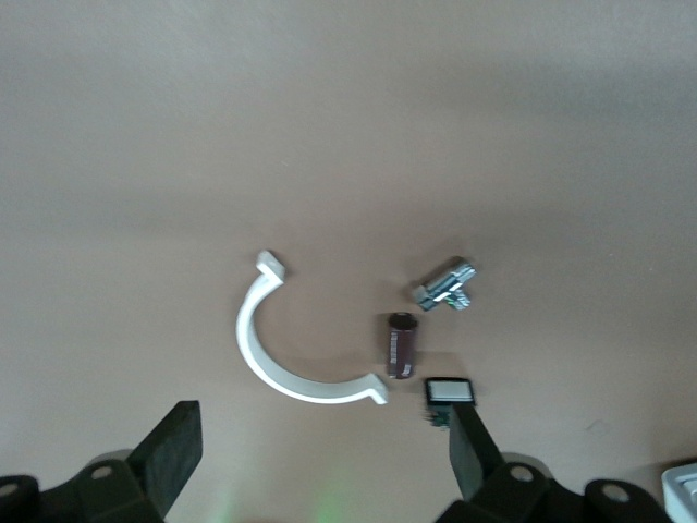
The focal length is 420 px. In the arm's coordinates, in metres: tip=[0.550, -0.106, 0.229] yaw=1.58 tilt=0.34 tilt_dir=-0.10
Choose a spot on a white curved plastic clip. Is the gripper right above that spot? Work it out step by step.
White curved plastic clip: at (269, 368)
Where the gripper would land: (349, 226)
Gap right in the image ≈ -0.085 m
Gap up in the image ≈ -0.153 m
Image right, in the arm's axes = (cos(yaw), sin(yaw)) = (cos(1.58), sin(1.58)) = (-0.009, 1.000)
Image up, in the arm's axes = (-sin(yaw), cos(yaw)) = (-1.000, -0.009)
Move = gap right × image right + gap up × image up = -0.085 × (-0.009, 1.000) + (-0.153) × (-1.000, -0.009) = (0.154, -0.084) m
Target = tip + move = (0.550, -0.106) + (0.154, -0.084) = (0.704, -0.190) m
Length of the move = √(0.154² + (-0.084)²) = 0.175 m
Lined up (within 0.02 m)? 0.175 ≥ 0.02, so no
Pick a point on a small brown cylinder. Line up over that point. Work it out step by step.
Small brown cylinder: at (402, 347)
Where the gripper would land: (349, 226)
Gap right in the image ≈ 0.049 m
Gap up in the image ≈ -0.114 m
Image right, in the arm's axes = (cos(yaw), sin(yaw)) = (cos(1.58), sin(1.58)) = (-0.009, 1.000)
Image up, in the arm's axes = (-sin(yaw), cos(yaw)) = (-1.000, -0.009)
Move = gap right × image right + gap up × image up = 0.049 × (-0.009, 1.000) + (-0.114) × (-1.000, -0.009) = (0.114, 0.050) m
Target = tip + move = (0.550, -0.106) + (0.114, 0.050) = (0.664, -0.056) m
Length of the move = √(0.114² + 0.050²) = 0.124 m
Lined up to begin with (within 0.02 m)? 0.124 ≥ 0.02, so no
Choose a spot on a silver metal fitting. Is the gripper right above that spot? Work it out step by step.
Silver metal fitting: at (444, 286)
Where the gripper would land: (349, 226)
Gap right in the image ≈ 0.086 m
Gap up in the image ≈ -0.052 m
Image right, in the arm's axes = (cos(yaw), sin(yaw)) = (cos(1.58), sin(1.58)) = (-0.009, 1.000)
Image up, in the arm's axes = (-sin(yaw), cos(yaw)) = (-1.000, -0.009)
Move = gap right × image right + gap up × image up = 0.086 × (-0.009, 1.000) + (-0.052) × (-1.000, -0.009) = (0.051, 0.086) m
Target = tip + move = (0.550, -0.106) + (0.051, 0.086) = (0.601, -0.020) m
Length of the move = √(0.051² + 0.086²) = 0.100 m
Lined up (within 0.02 m)? 0.100 ≥ 0.02, so no
